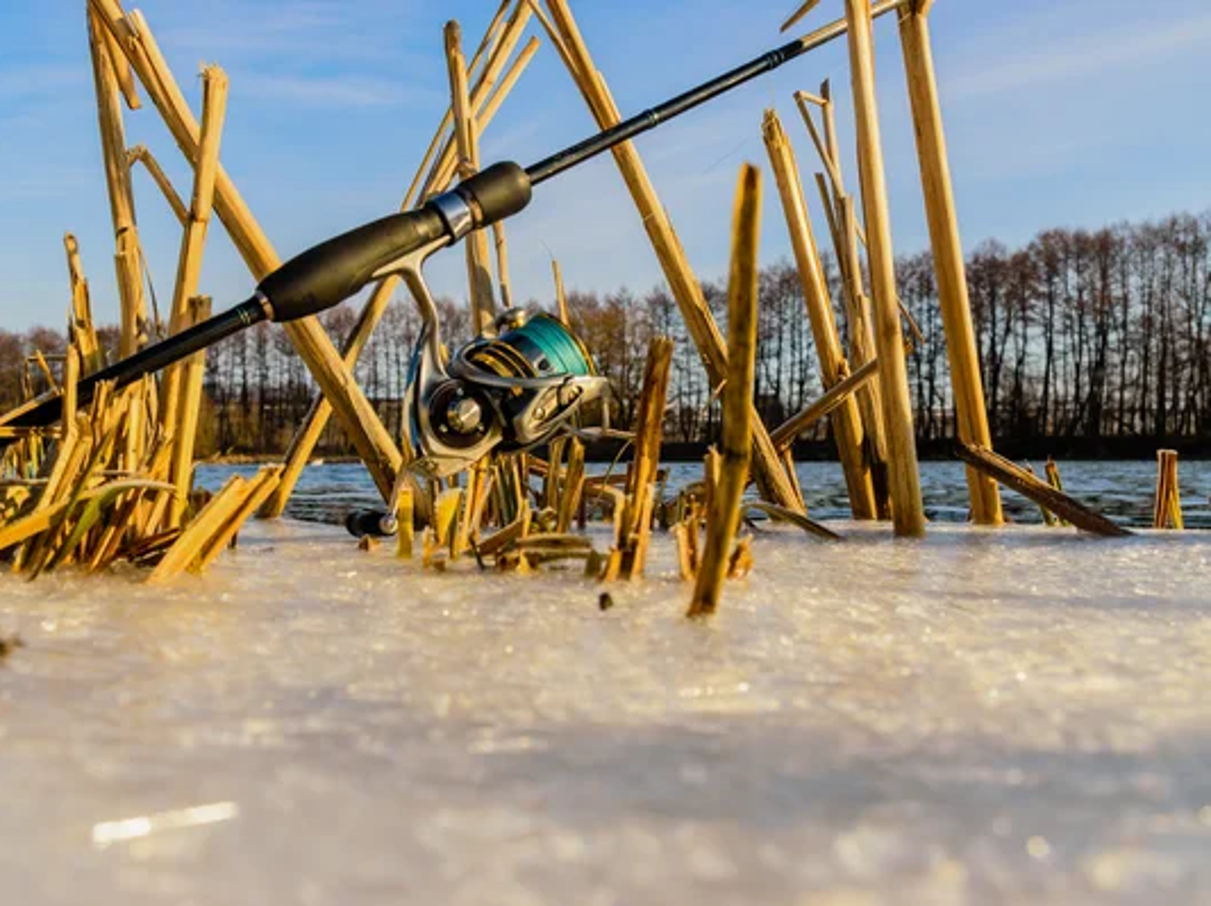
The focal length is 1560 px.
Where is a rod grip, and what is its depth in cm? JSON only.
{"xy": [387, 244], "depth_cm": 94.6}
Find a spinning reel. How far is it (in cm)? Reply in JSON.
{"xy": [491, 389], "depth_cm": 101.4}
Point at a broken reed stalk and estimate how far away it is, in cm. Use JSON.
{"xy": [189, 284], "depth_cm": 104.9}
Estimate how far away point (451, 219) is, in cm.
97.4
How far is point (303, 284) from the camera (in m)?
0.93
